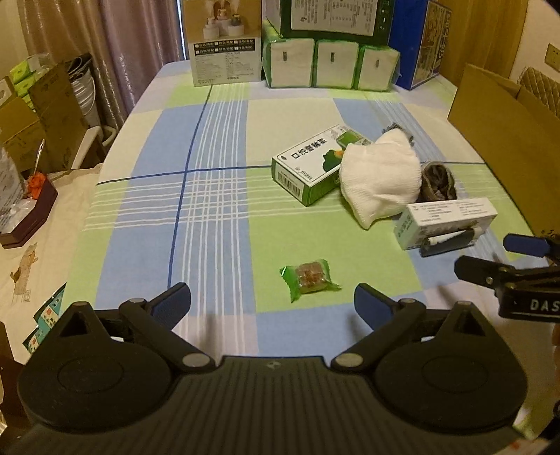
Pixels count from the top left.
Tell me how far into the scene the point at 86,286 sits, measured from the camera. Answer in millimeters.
approximately 200 millimeters
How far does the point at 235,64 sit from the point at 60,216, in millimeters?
approximately 661 millimeters
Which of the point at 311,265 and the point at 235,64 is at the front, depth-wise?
the point at 311,265
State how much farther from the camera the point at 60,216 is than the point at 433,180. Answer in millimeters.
approximately 365 millimeters
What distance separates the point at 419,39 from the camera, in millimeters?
approximately 366 millimeters
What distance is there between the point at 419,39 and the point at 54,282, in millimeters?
approximately 990 millimeters
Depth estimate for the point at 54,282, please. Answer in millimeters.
approximately 467 millimeters
